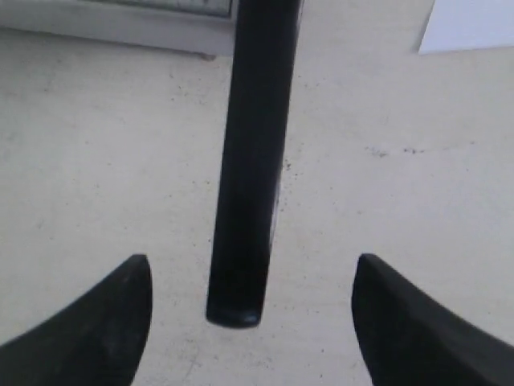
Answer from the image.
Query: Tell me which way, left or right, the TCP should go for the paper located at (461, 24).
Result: right
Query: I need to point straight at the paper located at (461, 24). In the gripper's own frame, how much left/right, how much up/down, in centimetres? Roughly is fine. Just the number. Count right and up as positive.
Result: 10, 7
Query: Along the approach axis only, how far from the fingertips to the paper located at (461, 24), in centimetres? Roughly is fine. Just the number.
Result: 10
